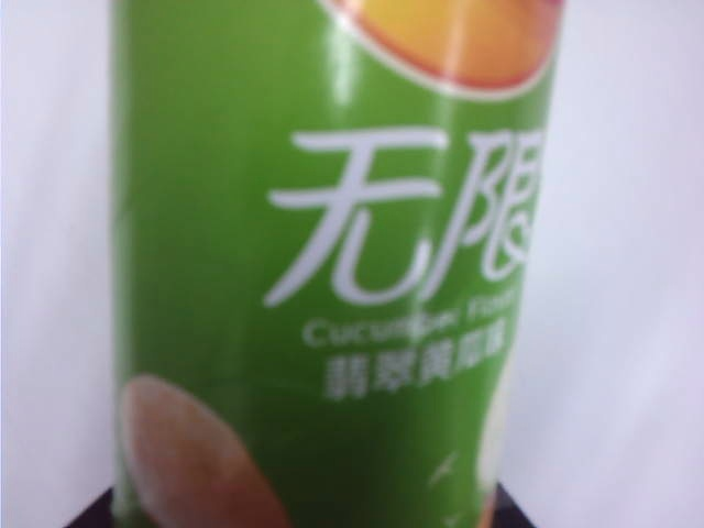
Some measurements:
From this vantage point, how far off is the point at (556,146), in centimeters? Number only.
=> 11
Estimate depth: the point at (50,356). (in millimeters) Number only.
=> 119
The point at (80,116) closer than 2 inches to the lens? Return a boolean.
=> false
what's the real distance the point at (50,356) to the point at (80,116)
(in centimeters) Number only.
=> 6
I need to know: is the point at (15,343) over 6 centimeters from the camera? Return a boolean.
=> true
